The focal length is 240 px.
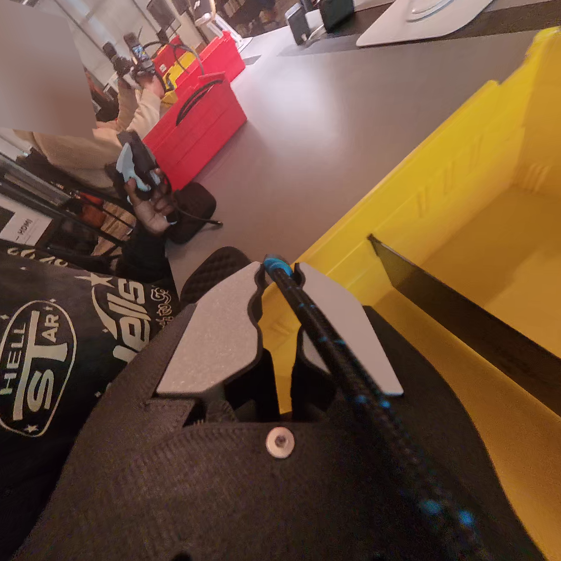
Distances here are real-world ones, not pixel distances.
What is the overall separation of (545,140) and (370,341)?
0.672 ft

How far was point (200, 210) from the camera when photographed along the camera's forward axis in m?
0.47

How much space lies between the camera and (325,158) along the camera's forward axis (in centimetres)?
36.3

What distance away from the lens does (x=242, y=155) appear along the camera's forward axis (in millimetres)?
528

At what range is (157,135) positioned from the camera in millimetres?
682

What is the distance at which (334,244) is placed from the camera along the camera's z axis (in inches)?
6.11

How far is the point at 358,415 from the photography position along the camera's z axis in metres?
0.06

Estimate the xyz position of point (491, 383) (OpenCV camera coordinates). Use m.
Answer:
(0.139, 0.068, 0.155)

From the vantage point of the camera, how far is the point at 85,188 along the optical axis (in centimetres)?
101.5

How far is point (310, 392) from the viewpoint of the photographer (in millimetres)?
75

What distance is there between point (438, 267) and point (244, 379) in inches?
8.00

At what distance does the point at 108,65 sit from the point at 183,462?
7.08 meters

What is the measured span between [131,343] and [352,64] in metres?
0.65

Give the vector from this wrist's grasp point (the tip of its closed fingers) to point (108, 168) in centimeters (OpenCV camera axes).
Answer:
(-35.3, -22.2, 34.0)

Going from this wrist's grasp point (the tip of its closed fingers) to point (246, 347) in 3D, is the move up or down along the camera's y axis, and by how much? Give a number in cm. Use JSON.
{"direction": "down", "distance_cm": 3.0}

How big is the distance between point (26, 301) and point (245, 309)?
0.41m

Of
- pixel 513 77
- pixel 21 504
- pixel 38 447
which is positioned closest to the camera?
pixel 513 77

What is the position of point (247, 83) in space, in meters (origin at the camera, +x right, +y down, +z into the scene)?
(-0.105, -0.631, 0.755)

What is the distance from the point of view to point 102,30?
4522 millimetres

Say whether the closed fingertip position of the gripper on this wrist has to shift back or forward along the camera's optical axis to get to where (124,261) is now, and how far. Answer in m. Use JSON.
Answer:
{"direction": "forward", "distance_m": 0.367}

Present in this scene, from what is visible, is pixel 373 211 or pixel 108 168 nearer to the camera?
pixel 373 211

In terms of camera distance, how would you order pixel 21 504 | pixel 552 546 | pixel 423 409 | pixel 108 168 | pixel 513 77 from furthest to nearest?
pixel 108 168
pixel 21 504
pixel 513 77
pixel 552 546
pixel 423 409

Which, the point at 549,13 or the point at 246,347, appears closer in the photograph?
the point at 246,347

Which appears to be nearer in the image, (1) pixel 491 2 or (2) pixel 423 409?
(2) pixel 423 409

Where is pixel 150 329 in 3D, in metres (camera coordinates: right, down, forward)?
(-0.230, 0.086, 0.416)

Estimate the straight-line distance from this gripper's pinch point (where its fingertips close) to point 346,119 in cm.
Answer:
36.2

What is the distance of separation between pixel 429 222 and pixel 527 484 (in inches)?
6.57
